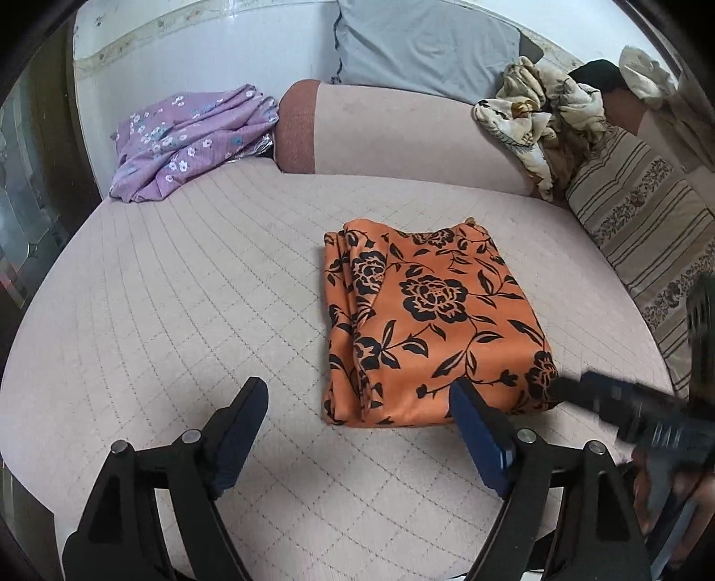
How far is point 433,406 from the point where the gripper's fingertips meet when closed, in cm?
12.4

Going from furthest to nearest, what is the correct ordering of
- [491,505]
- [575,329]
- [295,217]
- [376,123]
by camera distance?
[376,123], [295,217], [575,329], [491,505]

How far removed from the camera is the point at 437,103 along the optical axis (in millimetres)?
547

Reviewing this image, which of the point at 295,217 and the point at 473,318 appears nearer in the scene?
the point at 473,318

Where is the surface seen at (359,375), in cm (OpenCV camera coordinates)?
(0.0, 6.0, 23.3)

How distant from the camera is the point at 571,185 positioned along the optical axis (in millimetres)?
581

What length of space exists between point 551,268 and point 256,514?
57.1cm

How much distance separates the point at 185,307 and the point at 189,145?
43.7 cm

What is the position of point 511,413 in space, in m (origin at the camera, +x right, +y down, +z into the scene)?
(0.151, 0.105, 0.226)

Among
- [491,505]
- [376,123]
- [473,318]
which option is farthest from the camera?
[376,123]

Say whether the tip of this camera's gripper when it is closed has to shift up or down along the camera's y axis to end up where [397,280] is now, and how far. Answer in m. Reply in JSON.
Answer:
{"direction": "up", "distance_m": 0.064}

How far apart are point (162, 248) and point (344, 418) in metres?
0.393

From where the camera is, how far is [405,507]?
0.186 meters

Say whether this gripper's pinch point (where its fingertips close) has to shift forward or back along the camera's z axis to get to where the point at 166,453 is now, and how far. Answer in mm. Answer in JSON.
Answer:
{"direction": "back", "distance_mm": 67}

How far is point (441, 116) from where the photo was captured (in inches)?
21.52

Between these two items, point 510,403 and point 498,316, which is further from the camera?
point 498,316

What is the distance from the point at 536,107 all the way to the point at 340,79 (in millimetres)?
568

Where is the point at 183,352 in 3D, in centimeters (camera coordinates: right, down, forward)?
(-19.2, 5.1, 25.5)

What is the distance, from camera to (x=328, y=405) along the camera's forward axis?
0.233m

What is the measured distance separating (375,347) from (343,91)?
63.2cm

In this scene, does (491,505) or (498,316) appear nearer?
(491,505)

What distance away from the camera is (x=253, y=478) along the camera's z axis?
0.614 feet

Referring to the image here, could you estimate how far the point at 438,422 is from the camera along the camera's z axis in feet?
0.723

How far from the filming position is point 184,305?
297 millimetres

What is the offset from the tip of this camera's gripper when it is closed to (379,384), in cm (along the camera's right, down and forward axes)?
(1.7, 3.1, 9.5)

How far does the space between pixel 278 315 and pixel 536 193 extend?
79.4 centimetres

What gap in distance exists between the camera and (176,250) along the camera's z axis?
36.3cm
